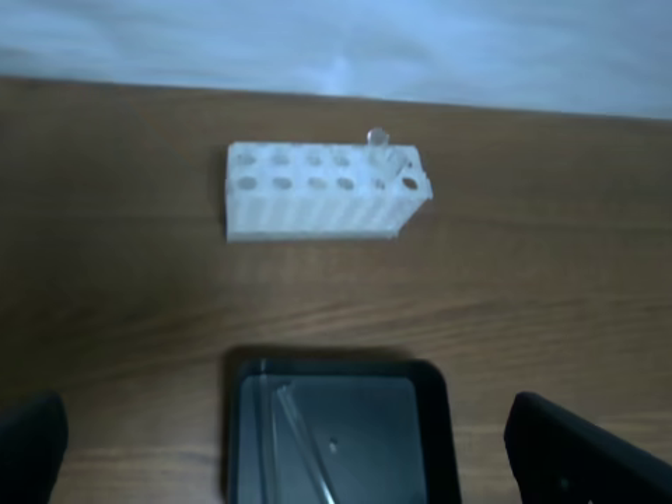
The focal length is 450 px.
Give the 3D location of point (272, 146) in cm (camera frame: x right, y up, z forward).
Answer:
(-5.7, 9.3, 39.7)

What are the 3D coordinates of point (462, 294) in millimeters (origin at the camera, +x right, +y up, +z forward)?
(132, -45, 497)

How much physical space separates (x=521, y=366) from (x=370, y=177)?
9.82 inches

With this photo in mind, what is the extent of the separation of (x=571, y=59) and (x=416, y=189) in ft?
0.94

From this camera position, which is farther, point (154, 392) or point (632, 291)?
point (632, 291)

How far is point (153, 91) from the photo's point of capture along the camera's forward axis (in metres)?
0.49

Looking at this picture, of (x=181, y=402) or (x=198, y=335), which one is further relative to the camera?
(x=198, y=335)

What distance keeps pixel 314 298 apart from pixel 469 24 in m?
0.33

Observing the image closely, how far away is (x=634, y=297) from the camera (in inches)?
21.93

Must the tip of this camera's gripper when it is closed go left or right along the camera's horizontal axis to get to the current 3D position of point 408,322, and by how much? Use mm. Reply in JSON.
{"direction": "right", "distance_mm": 82}

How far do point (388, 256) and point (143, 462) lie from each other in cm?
30.3

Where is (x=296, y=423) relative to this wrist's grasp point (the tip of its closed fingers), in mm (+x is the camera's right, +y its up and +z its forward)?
(-25, -114, 298)

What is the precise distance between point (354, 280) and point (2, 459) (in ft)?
1.33

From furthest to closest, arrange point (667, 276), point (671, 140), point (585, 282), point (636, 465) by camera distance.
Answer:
point (671, 140) → point (667, 276) → point (585, 282) → point (636, 465)

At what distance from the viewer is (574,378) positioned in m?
0.49

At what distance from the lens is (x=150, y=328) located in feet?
1.30

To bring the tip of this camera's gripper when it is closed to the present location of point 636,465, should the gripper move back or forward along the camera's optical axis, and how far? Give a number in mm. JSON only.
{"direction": "back", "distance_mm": 25}

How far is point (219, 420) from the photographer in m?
0.38

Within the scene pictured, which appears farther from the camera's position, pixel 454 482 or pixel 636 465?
pixel 454 482

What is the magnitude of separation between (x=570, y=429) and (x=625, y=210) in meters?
0.62

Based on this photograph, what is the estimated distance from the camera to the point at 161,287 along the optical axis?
16.23 inches

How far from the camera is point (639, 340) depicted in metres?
0.53

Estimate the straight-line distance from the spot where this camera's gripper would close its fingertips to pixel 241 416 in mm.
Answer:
314

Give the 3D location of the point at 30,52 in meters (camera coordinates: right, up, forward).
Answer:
(-0.318, 0.209, 0.436)

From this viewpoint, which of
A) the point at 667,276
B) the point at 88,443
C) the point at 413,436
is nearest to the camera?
the point at 88,443

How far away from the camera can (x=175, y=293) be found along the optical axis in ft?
1.36

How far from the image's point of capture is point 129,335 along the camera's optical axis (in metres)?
0.39
